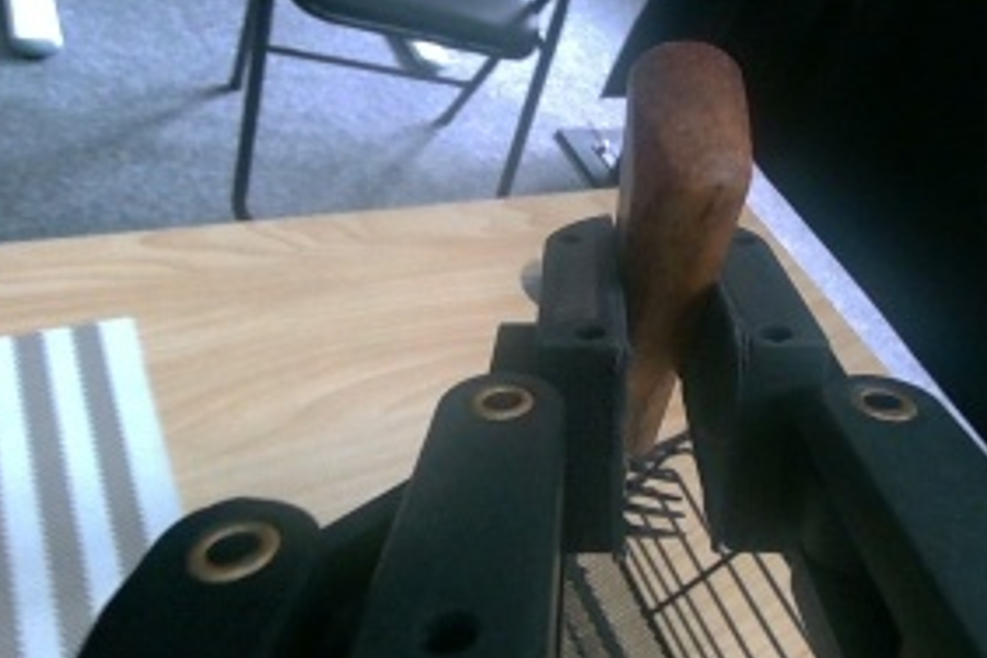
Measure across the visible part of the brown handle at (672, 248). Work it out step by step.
Physical span ≈ 1.2 cm
Edges: (621, 248), (726, 248)
Span in the image = 726 − 621 = 105 px
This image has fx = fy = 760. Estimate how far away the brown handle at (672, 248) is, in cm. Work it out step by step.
Distance from the camera = focal length × physical span / span in the image = 760 × 1.2 / 105 = 8.7 cm
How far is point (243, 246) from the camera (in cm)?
43.2
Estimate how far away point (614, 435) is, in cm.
7.9
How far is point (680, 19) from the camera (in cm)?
152.0
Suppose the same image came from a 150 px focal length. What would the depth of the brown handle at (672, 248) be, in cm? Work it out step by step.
Distance from the camera = focal length × physical span / span in the image = 150 × 1.2 / 105 = 1.7 cm
